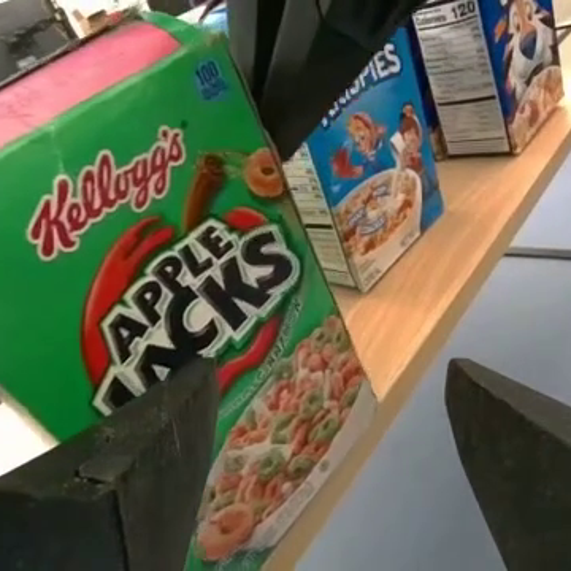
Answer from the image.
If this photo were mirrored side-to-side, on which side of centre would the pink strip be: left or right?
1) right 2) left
1
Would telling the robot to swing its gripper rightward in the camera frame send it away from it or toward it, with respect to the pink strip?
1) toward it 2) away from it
2
